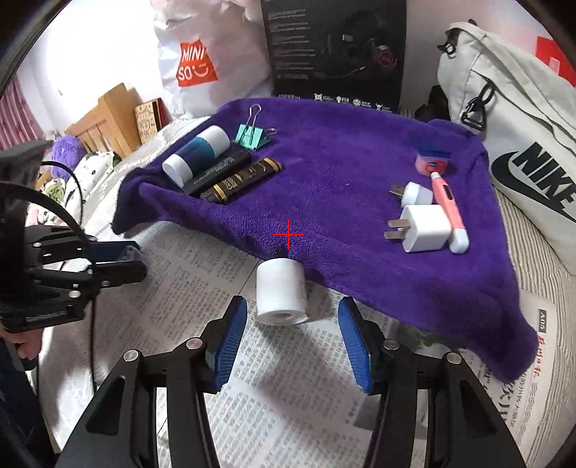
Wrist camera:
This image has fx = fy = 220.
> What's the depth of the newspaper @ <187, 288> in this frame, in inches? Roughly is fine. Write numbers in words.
Six inches.
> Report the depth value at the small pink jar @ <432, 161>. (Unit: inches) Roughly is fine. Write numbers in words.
Seven inches.
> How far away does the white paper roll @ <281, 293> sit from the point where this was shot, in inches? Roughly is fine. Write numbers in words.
Four inches.
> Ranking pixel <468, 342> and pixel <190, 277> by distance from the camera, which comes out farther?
Pixel <190, 277>.
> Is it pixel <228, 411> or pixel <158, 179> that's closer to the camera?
Pixel <228, 411>.
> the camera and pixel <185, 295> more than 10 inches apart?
No.
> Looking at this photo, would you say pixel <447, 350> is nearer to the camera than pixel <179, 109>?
Yes.
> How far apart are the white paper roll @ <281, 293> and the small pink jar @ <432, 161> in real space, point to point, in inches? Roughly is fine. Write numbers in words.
Seven inches.
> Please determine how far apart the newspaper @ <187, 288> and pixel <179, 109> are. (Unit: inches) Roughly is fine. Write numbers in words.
Fifteen inches.
